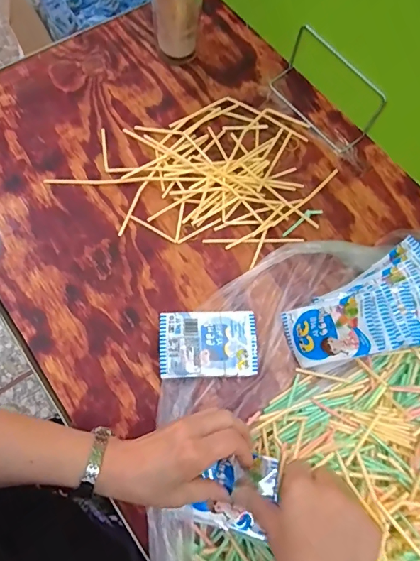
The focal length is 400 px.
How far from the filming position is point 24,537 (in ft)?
1.136

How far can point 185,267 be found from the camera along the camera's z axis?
1.601 ft

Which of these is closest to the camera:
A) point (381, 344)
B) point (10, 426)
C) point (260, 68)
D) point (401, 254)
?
point (10, 426)

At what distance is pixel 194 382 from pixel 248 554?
6.64 inches

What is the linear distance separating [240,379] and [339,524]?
0.177m

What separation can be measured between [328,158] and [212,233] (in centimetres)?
19.6

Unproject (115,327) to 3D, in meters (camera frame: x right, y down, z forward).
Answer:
(-0.107, 0.053, 0.457)

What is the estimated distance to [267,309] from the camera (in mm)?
477

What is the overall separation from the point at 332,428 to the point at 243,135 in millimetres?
371

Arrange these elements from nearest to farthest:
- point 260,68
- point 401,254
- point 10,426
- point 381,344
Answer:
point 10,426 < point 381,344 < point 401,254 < point 260,68

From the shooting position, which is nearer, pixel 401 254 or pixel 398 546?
pixel 398 546

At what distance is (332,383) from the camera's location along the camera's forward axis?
17.80 inches

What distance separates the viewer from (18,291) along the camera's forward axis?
46.6cm

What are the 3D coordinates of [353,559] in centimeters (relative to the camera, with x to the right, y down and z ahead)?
(10.3, 19.9, 28.9)

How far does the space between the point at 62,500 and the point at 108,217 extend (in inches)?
12.03

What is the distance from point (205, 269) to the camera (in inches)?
19.23

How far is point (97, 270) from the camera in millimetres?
478

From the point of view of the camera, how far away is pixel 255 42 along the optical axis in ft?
1.958

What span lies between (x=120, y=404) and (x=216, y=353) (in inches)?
4.66

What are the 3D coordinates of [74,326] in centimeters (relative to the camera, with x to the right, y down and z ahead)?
(-15.3, 5.2, 45.9)

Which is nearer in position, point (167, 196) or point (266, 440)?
point (266, 440)

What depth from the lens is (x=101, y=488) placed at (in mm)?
341
